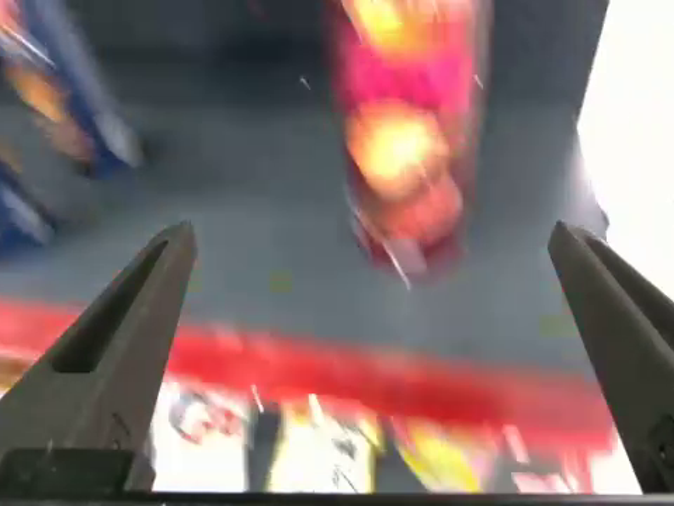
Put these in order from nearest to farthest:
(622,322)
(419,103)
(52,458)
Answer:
(52,458), (622,322), (419,103)

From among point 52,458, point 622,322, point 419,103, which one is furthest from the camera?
point 419,103

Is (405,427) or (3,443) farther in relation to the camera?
(405,427)

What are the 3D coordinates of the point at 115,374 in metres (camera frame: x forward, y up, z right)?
(0.077, -0.020, -0.037)

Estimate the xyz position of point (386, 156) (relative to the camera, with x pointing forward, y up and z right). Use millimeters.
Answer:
(226, 47, 24)

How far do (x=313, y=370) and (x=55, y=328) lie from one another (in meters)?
0.18

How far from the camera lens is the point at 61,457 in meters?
0.06

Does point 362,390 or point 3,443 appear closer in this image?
point 3,443

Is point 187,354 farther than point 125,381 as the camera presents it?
Yes

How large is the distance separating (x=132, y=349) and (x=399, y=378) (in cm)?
17.3

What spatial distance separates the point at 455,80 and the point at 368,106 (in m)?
0.04

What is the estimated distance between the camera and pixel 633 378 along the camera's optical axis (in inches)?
3.38

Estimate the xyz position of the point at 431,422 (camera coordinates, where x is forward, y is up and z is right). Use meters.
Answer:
(0.230, -0.085, 0.047)

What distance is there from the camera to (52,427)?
0.07m

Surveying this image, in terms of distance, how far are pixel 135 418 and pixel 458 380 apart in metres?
0.18

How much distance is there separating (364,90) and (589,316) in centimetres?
14.6

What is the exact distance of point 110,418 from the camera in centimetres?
7.5

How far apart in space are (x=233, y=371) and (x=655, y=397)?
0.697ft

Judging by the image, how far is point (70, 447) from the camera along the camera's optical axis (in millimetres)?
63

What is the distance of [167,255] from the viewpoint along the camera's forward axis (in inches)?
4.12

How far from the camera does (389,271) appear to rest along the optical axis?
0.946 feet

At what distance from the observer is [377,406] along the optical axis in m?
0.24

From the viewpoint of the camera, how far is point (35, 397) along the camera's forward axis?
0.07 m
